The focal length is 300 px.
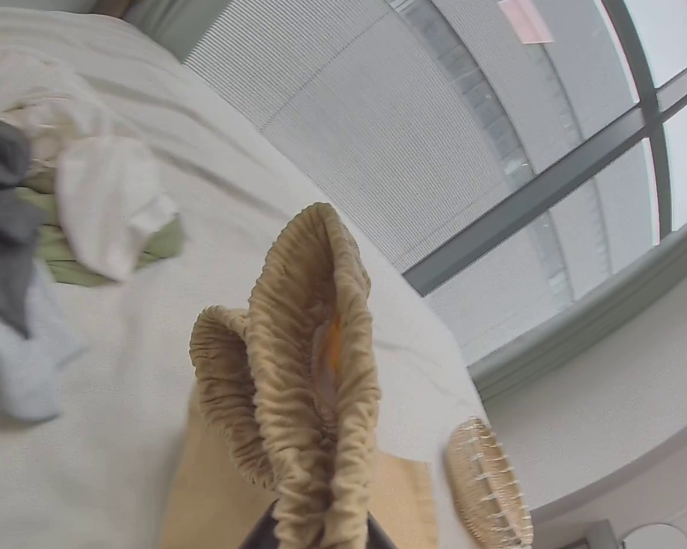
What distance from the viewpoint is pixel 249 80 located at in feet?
3.28

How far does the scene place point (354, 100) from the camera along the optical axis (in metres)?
1.11

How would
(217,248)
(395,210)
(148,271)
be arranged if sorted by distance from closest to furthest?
(148,271) < (217,248) < (395,210)

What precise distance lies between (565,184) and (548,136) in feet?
0.75

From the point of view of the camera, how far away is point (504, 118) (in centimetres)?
119.8

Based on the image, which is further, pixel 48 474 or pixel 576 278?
pixel 576 278

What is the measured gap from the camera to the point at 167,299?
0.762ft

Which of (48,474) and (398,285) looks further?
(398,285)

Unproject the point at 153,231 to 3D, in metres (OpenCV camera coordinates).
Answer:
(-0.160, -0.043, 0.232)

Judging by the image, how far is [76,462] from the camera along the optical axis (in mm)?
101

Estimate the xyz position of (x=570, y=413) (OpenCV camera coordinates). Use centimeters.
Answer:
(143.2, 76.6, 149.6)

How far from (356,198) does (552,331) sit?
1327 mm

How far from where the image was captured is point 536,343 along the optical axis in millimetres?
1584

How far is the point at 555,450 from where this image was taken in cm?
142.1

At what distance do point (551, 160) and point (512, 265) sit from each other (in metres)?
0.55

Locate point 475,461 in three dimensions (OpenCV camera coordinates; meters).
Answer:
(0.217, 0.281, 0.398)

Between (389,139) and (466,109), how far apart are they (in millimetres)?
346

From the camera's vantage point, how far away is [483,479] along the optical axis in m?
0.37

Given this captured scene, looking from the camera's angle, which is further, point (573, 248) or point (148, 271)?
point (573, 248)

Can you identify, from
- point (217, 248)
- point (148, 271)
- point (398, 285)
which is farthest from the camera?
point (398, 285)

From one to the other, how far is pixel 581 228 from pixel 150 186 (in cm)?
183.8

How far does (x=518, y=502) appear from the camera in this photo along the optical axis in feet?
1.60

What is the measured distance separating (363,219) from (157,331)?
121.3 cm
